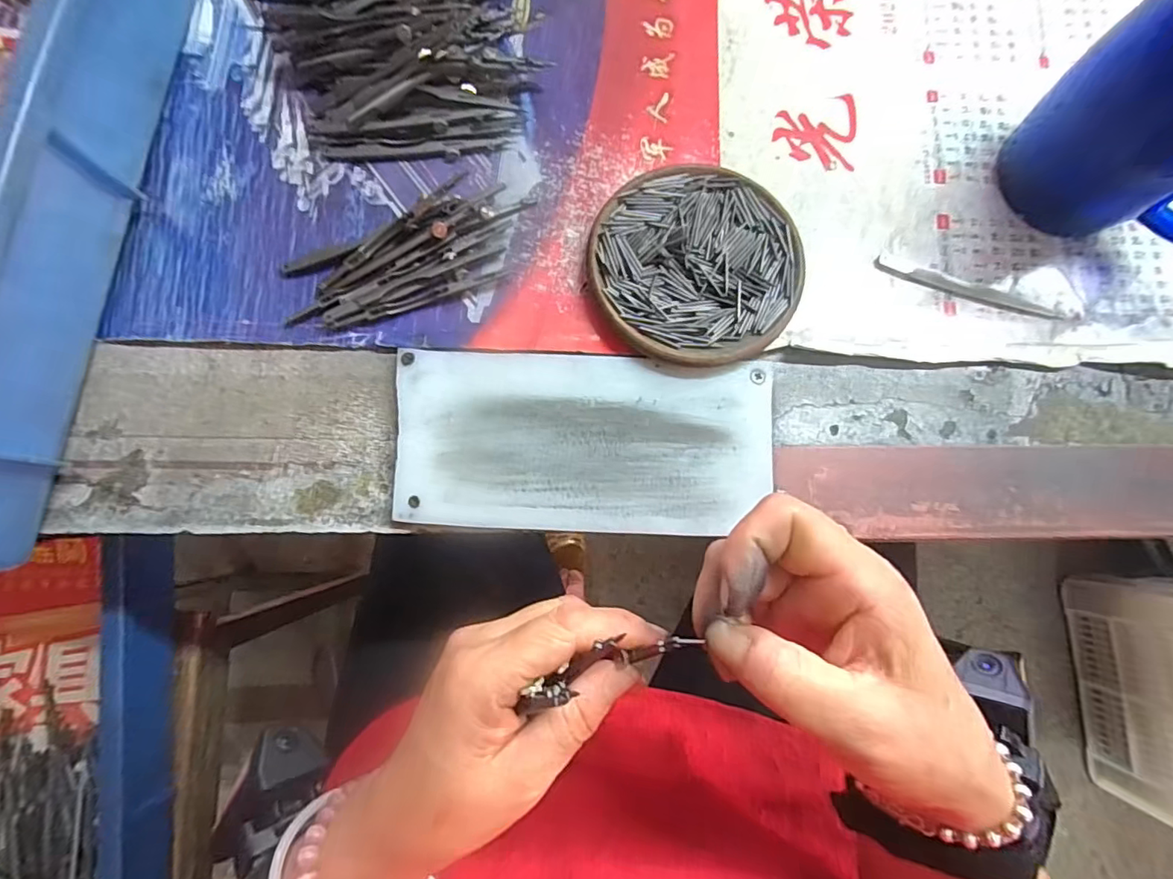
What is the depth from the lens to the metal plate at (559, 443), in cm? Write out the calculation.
Opposite edges: (396, 438), (773, 450)
Physical size across the line of sight ≈ 19.8 cm
Apparent size = √((773 - 396)² + (450 - 438)²) = 377 px
Focal length ≈ 540 px
Depth = focal length × physical size / apparent size = 540 × 19.8 / 377 = 28.4 cm
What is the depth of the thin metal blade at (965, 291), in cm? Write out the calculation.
Opposite edges: (874, 261), (1074, 319)
Physical size across the line of sight ≈ 11.8 cm
Apparent size = √((1074 - 874)² + (319 - 261)²) = 208 px
Depth = focal length × physical size / apparent size = 540 × 11.8 / 208 = 30.6 cm
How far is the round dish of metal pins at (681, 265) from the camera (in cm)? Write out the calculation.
Opposite edges: (584, 265), (805, 265)
Physical size across the line of sight ≈ 12.1 cm
Apparent size = 805 - 584 = 221 px
Depth = focal length × physical size / apparent size = 540 × 12.1 / 221 = 29.6 cm
